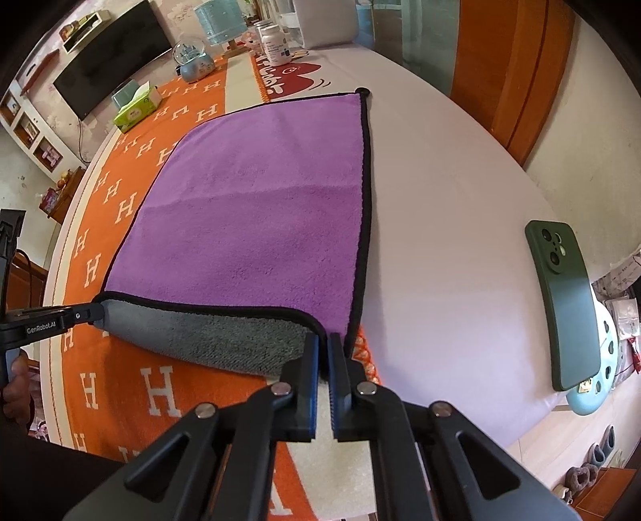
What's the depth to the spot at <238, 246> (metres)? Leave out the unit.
0.198

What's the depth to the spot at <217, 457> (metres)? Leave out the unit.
0.051

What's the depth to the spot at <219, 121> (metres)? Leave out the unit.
0.296

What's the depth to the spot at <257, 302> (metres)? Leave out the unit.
0.174

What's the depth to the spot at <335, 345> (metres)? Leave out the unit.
0.111

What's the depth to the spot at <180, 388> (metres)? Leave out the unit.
0.164

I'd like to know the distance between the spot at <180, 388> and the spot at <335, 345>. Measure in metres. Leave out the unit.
0.148

